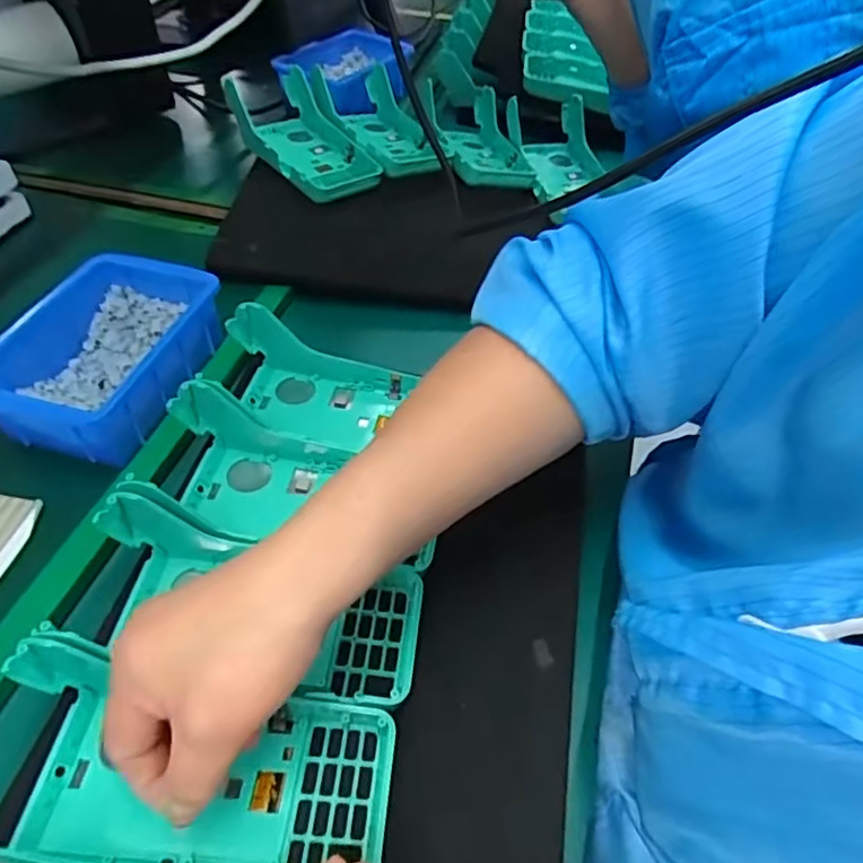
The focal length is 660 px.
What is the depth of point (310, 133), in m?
0.612
